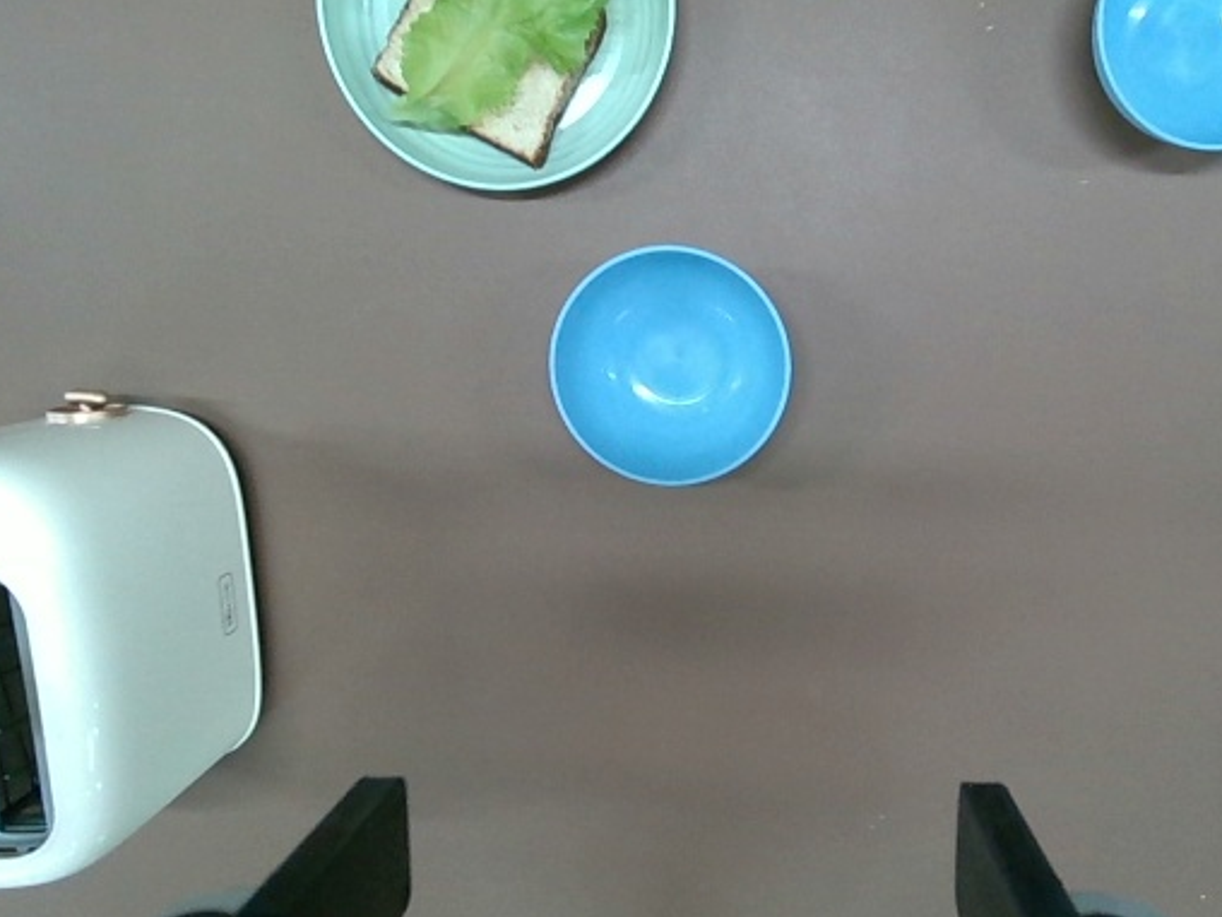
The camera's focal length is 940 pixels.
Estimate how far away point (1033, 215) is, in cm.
55.3
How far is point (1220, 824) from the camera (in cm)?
62.2
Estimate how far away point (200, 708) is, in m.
0.541
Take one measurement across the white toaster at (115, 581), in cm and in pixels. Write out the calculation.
Physical span ≈ 24.8 cm
Opposite edges: (115, 405), (115, 845)
Apparent span = 845 - 405 = 440 px
